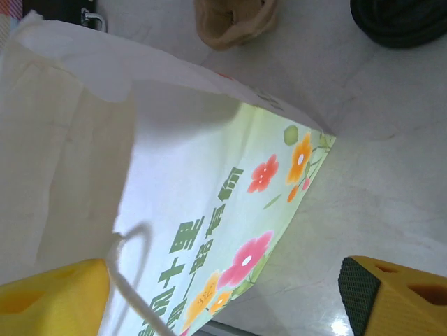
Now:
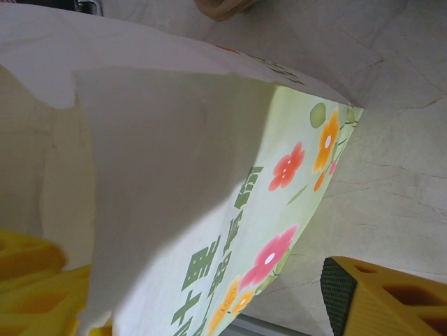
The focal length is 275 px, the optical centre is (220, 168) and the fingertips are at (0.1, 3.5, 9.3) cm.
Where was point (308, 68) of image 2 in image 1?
[291, 99]
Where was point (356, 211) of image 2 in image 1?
[326, 226]
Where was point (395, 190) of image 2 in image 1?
[359, 208]
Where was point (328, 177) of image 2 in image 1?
[301, 192]
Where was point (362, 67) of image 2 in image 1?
[336, 102]
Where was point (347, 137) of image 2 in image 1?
[320, 159]
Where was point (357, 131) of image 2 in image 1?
[330, 156]
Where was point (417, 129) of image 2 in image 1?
[378, 158]
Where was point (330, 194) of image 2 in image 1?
[304, 209]
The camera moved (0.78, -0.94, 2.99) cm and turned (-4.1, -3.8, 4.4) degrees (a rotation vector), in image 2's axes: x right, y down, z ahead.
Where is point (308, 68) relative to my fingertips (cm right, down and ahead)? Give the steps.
In image 1: (291, 99)
Lens distortion: small
Without the rotation = (291, 99) rotated by (4.1, 3.8, -4.4) degrees = (306, 70)
Parallax in x = 306 - 308 = -2 px, too small to triangulate
Depth ≈ 27.9 cm
Right of the camera = (x - centre x) · depth / focal length = (308 - 220) · 27.9 / 275 = 8.9 cm
Down from the camera = (y - centre y) · depth / focal length = (68 - 168) · 27.9 / 275 = -10.1 cm
Offset = (right, down, depth) - fingertips = (8.9, -10.1, 27.9) - (0.1, 3.5, 9.3) = (8.8, -13.6, 18.6) cm
Between the fingers? no
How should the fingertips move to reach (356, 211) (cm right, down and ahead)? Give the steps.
In image 1: (326, 226)
Lens distortion: small
Without the rotation = (326, 226) rotated by (4.1, 3.8, -4.4) degrees = (350, 198)
Parallax in y = 198 - 211 = -13 px
Pixels from centre = 198 - 168 = 30 px
Depth = (focal length · move down - pixels from centre · move ahead) / parallax = (275 · (-0.94) - 30 · 2.99) / (-13) = (-258.5 - 89.7) / (-13) = -348.2 / (-13) = 26.8 cm
Right of the camera = (x - centre x) · depth / focal length = (356 - 220) · 26.8 / 275 = 13.3 cm
Down from the camera = (y - centre y) · depth / focal length = (211 - 168) · 26.8 / 275 = 4.2 cm
Offset = (right, down, depth) - fingertips = (13.3, 4.2, 26.8) - (0.1, 3.5, 9.3) = (13.2, 0.7, 17.5) cm
Between the fingers? no
